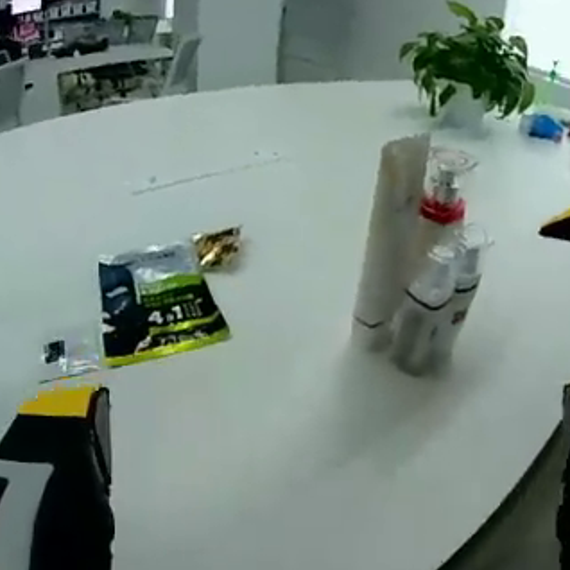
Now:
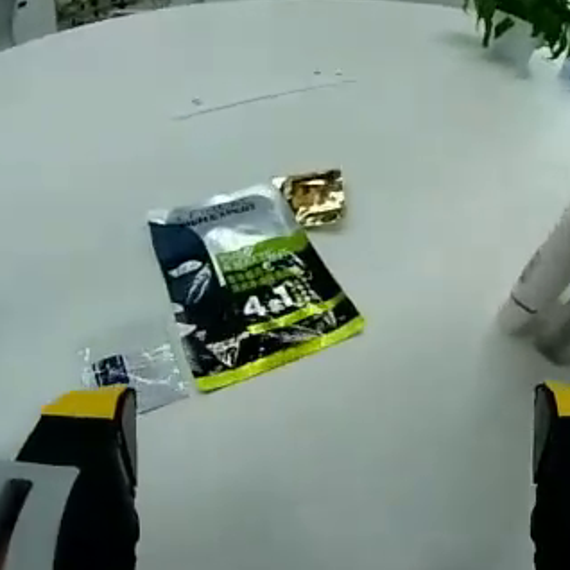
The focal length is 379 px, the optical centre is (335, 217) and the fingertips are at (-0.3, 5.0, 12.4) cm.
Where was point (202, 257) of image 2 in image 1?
[129, 285]
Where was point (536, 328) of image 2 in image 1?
[387, 340]
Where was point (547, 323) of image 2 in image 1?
[391, 336]
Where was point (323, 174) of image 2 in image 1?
[226, 231]
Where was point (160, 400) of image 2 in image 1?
[81, 371]
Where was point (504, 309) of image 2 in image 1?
[353, 325]
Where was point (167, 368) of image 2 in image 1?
[90, 353]
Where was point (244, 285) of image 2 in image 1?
[153, 304]
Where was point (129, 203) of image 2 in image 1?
[85, 249]
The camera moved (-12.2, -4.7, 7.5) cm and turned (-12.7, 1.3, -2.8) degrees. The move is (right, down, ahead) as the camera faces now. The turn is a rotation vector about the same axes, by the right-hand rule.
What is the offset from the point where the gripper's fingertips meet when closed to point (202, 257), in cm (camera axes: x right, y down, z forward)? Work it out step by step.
Match in image 1: (129, 285)
Lens distortion: too large to triangulate
Estimated depth ~ 27.0 cm
Right of the camera ~ -9.9 cm
Down from the camera ~ 3.0 cm
Offset = (right, down, depth) - fingertips = (-9.9, 3.0, 27.0) - (-0.3, 5.0, 12.4) = (-9.6, -2.0, 14.6) cm
Between the fingers? no
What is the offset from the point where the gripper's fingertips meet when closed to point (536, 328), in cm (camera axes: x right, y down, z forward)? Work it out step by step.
Match in image 1: (387, 340)
Lens distortion: too large to triangulate
Estimated depth ~ 25.3 cm
Right of the camera ~ 15.5 cm
Down from the camera ~ 8.6 cm
Offset = (right, down, depth) - fingertips = (15.5, 8.6, 25.3) - (-0.3, 5.0, 12.4) = (15.8, 3.6, 12.9) cm
Between the fingers? no
